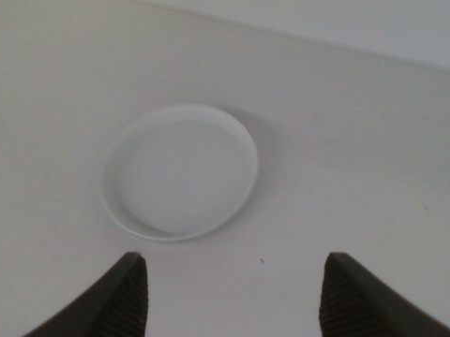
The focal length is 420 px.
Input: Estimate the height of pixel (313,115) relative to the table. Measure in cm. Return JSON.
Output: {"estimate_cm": 0.0}
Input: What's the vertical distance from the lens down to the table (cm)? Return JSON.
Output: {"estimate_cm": 44.2}
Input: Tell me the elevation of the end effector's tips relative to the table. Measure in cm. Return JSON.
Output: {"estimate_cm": 32.2}
